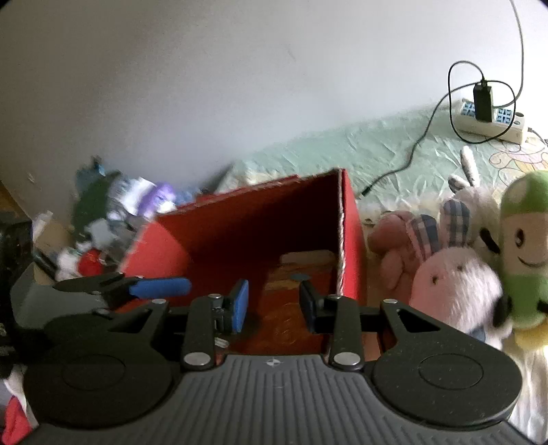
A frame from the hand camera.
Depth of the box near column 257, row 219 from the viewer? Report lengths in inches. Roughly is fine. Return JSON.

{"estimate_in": 13}

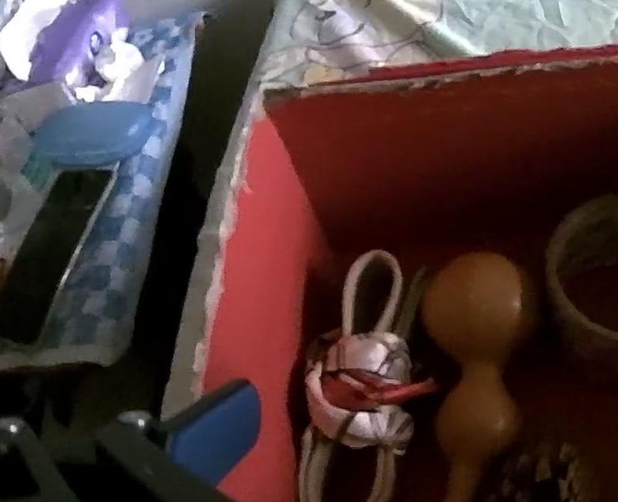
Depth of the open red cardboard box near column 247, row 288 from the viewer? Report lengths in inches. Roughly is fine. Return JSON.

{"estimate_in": 9}

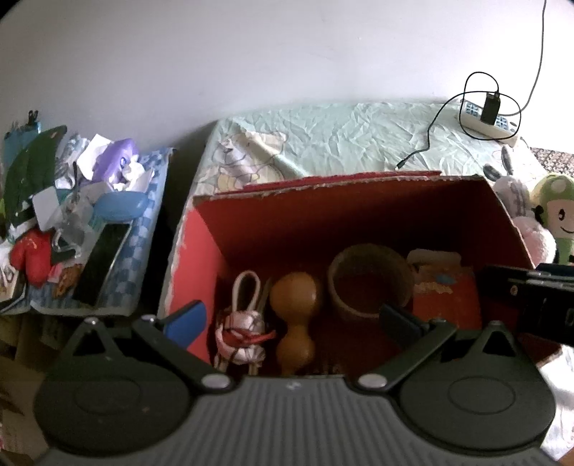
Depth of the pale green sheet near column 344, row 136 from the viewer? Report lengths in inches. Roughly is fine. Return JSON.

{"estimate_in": 20}

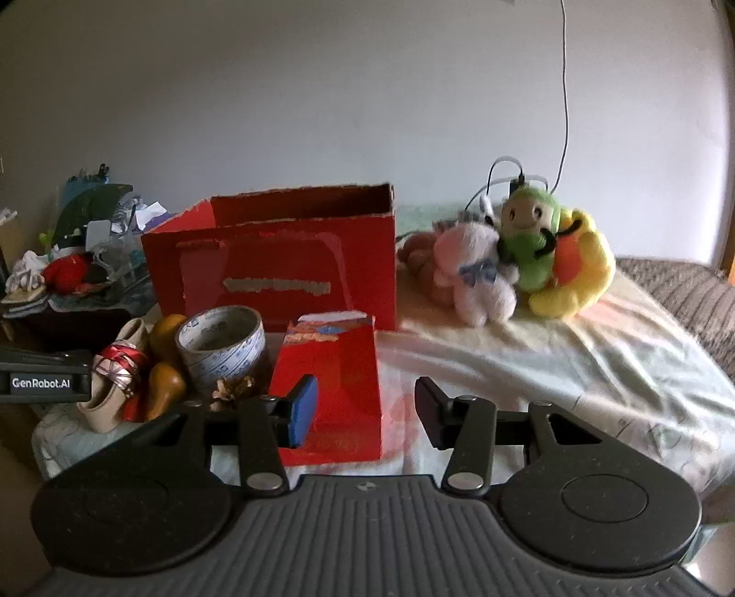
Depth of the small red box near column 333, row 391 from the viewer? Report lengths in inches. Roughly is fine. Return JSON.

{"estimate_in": 9}

